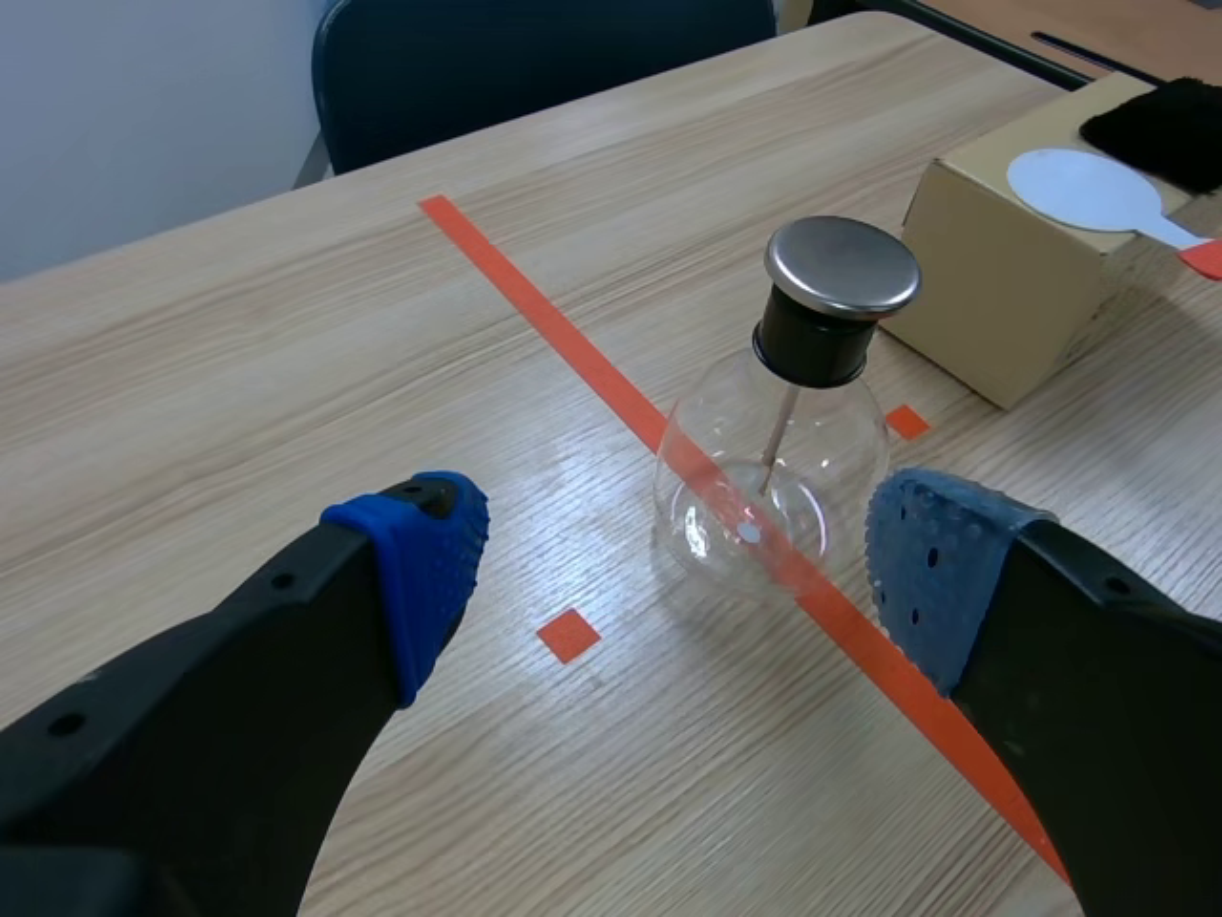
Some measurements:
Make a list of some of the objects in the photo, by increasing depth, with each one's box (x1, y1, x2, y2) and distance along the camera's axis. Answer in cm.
clear glass bottle: [655, 218, 920, 594], 27.6 cm
cardboard box: [884, 75, 1222, 407], 36.5 cm
dark blue chair: [313, 0, 775, 174], 54.2 cm

